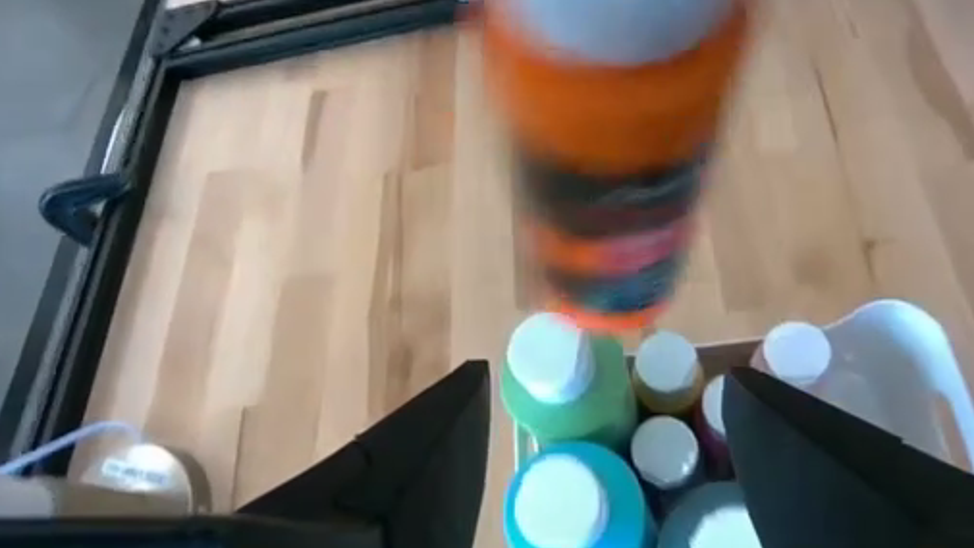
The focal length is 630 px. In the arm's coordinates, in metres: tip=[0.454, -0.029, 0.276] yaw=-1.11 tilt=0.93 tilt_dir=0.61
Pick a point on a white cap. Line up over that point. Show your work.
White cap: pixel (560, 506)
Spot straight below the gripper: (651, 526)
Error right in the picture ≈ -0.026 m
Error up in the picture ≈ 0.001 m
Picture right, in the arm's axes = (cos(yaw), sin(yaw)) = (cos(-1.11), sin(-1.11)) = (0.445, -0.896)
Picture up, in the arm's axes = (-sin(yaw), cos(yaw)) = (0.896, 0.445)
Move = error right × picture right + error up × picture up = -0.026 × (0.445, -0.896) + 0.001 × (0.896, 0.445) = (-0.011, 0.024) m
Target = tip + move = (0.454, -0.029) + (-0.011, 0.024) = (0.443, -0.005) m
Length of the move = √((-0.011)² + 0.024²) = 0.026 m
Lined up already (within 0.02 m)? 0.026 ≥ 0.02, so no
